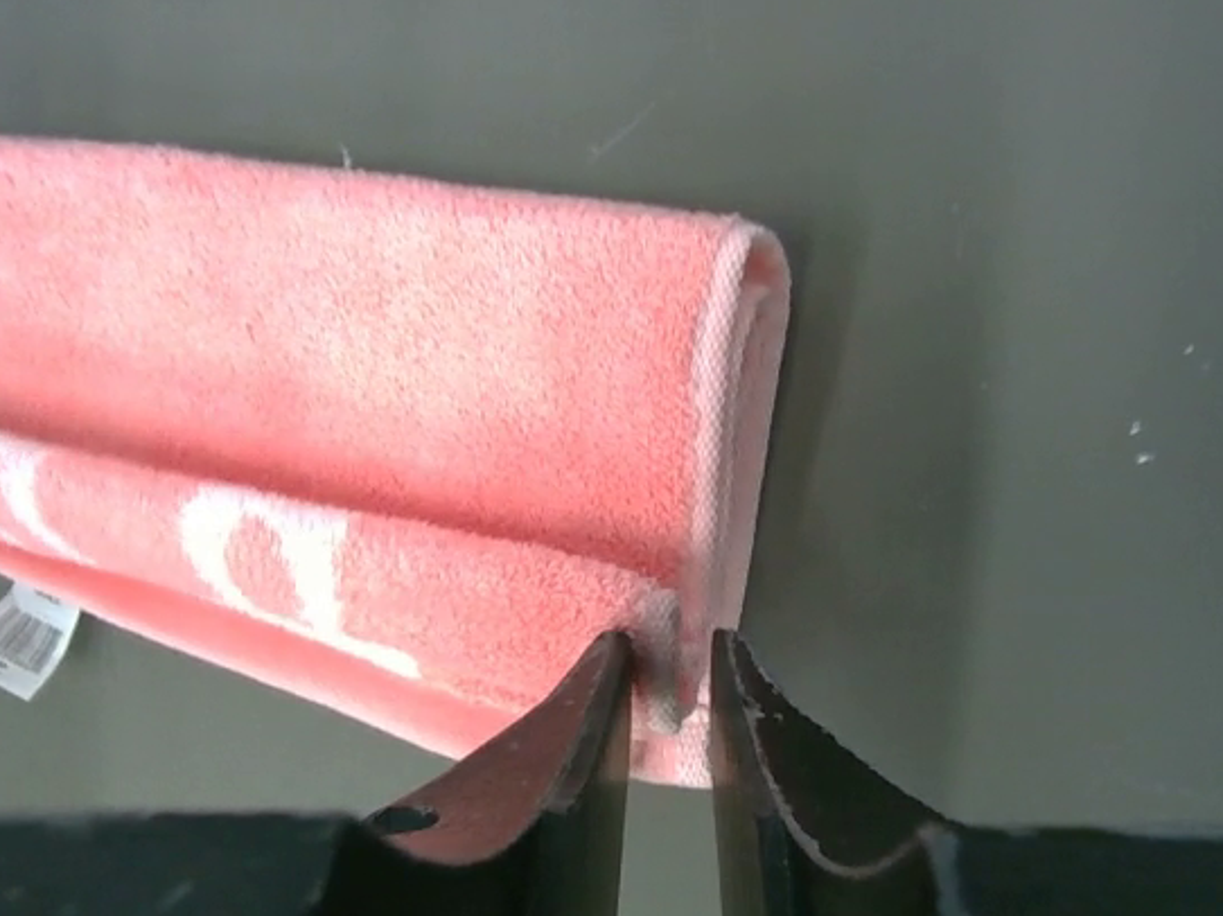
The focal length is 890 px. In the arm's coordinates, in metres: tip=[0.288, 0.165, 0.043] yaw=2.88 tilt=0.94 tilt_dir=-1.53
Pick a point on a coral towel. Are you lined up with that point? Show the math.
Coral towel: pixel (368, 438)
Going straight down, the gripper lands at: (670, 650)
Error right in the image ≈ -0.071 m
Error up in the image ≈ 0.039 m
Image right, in the arm's axes = (cos(yaw), sin(yaw)) = (cos(2.88), sin(2.88)) = (-0.966, 0.259)
Image up, in the arm's axes = (-sin(yaw), cos(yaw)) = (-0.259, -0.966)
Move = error right · image right + error up · image up = -0.071 · (-0.966, 0.259) + 0.039 · (-0.259, -0.966) = (0.058, -0.056) m
Goal = tip + move = (0.288, 0.165) + (0.058, -0.056) = (0.346, 0.109) m
Distance to move = √(0.058² + (-0.056)²) = 0.081 m
Lined up (within 0.02 m)? 0.081 ≥ 0.02, so no
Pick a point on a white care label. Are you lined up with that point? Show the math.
White care label: pixel (19, 641)
Going straight down, the gripper lands at: (670, 650)
Error right in the image ≈ -0.218 m
Error up in the image ≈ -0.012 m
Image right, in the arm's axes = (cos(yaw), sin(yaw)) = (cos(2.88), sin(2.88)) = (-0.966, 0.259)
Image up, in the arm's axes = (-sin(yaw), cos(yaw)) = (-0.259, -0.966)
Move = error right · image right + error up · image up = -0.218 · (-0.966, 0.259) + (-0.012) · (-0.259, -0.966) = (0.214, -0.045) m
Goal = tip + move = (0.288, 0.165) + (0.214, -0.045) = (0.502, 0.120) m
Distance to move = √(0.214² + (-0.045)²) = 0.219 m
Lined up (within 0.02 m)? 0.219 ≥ 0.02, so no
